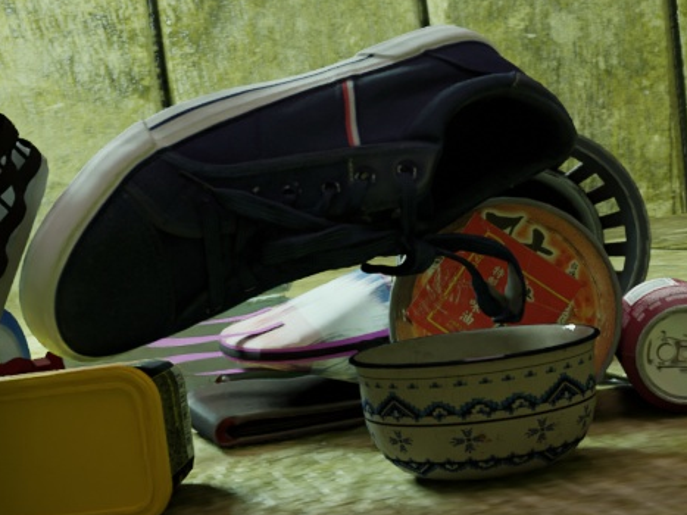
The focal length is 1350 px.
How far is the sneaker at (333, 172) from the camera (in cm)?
64.0
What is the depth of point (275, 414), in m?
0.807
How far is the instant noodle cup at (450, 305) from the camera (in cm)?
77.3
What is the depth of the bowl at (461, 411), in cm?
62.8
